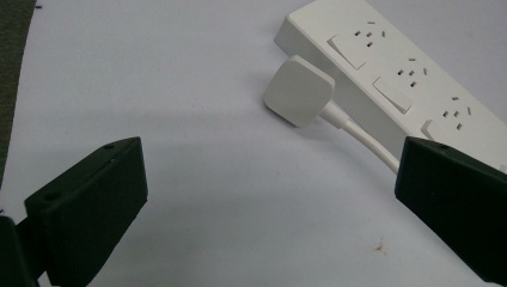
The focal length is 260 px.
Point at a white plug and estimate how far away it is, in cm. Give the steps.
Pixel: (300, 92)
Edges: (274, 76), (380, 143)
Apparent size = √((380 − 274)² + (143 − 76)²) = 125 px
Real size ≈ 7.9 cm
Depth = focal length × real size / apparent size = 260 × 7.9 / 125 = 16.4 cm
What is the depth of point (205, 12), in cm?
19.7
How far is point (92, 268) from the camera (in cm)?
6.3
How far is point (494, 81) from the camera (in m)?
0.270
